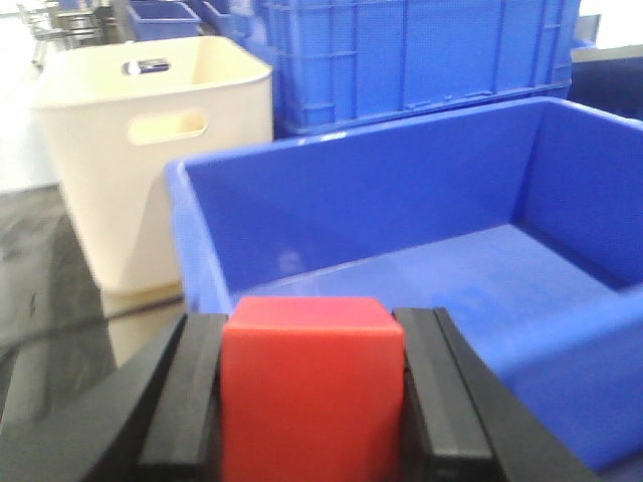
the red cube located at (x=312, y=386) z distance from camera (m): 0.090
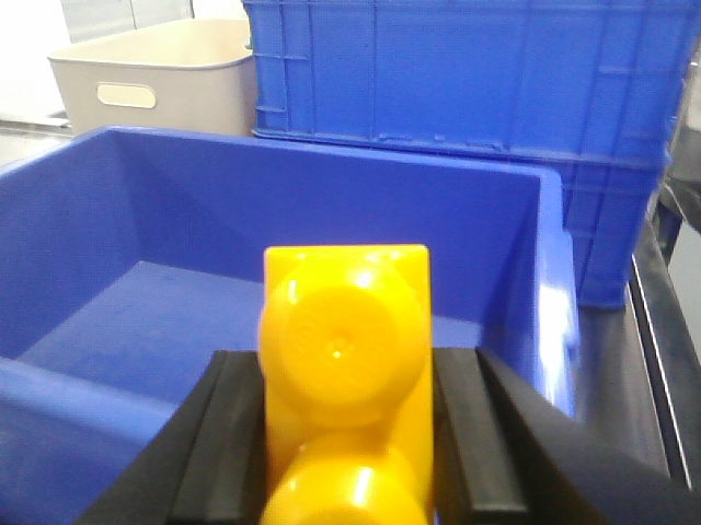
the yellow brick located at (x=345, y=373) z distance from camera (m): 0.080
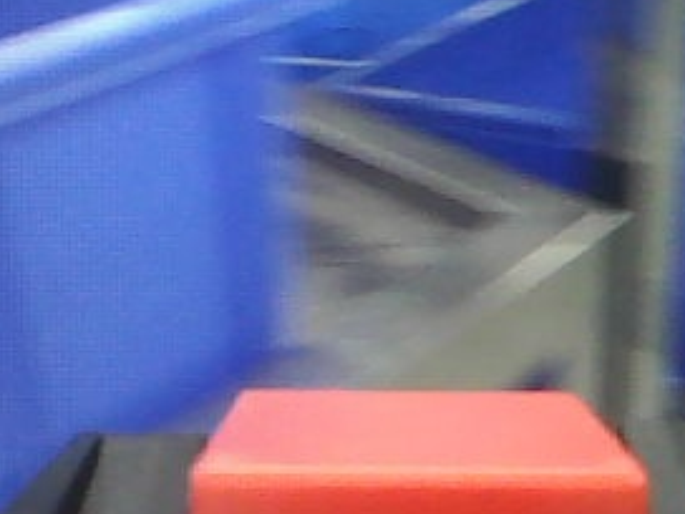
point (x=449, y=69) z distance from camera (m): 1.051
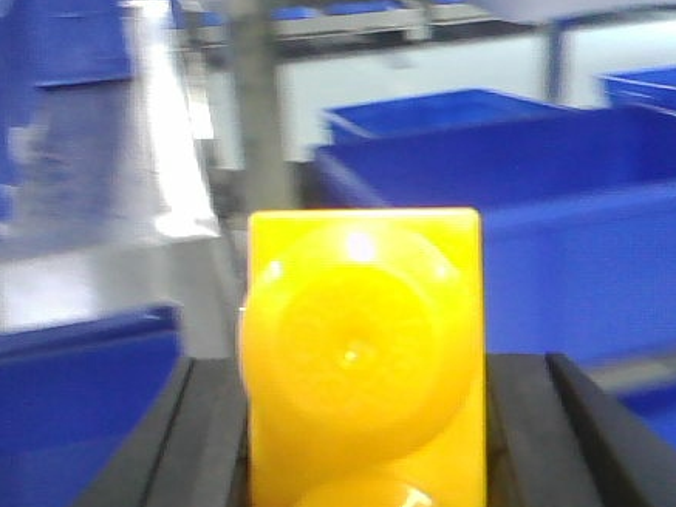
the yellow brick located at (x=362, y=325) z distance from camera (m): 0.086
